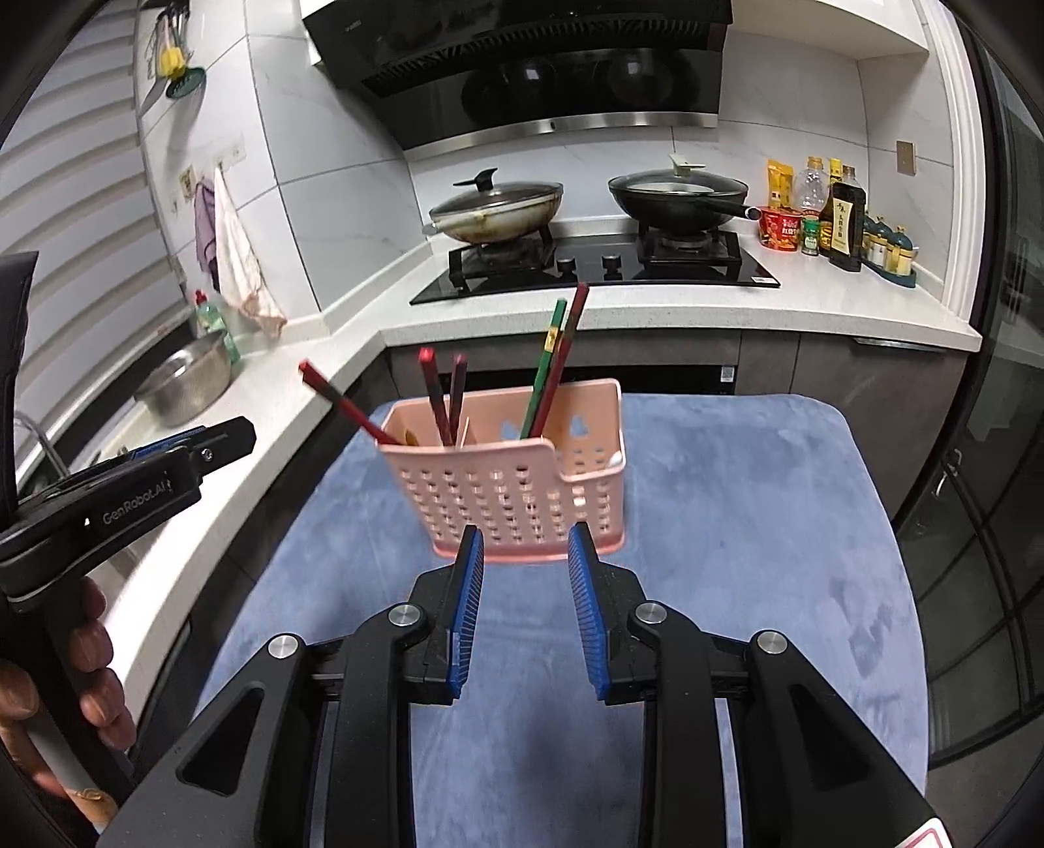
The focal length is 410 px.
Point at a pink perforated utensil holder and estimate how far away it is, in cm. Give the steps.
Location: (523, 493)
Opposite edges: (402, 486), (625, 465)
Size in the image = √((625 - 402)² + (486 - 465)²) = 224 px
Actual size ≈ 17.7 cm
Distance from the camera = focal length × actual size / size in the image = 410 × 17.7 / 224 = 32.4 cm
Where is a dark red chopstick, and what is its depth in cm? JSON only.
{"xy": [310, 375], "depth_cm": 22.0}
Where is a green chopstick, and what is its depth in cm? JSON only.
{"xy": [560, 307], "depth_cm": 27.8}
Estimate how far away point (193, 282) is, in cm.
72.7
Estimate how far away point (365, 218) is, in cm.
86.0
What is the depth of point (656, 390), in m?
0.731
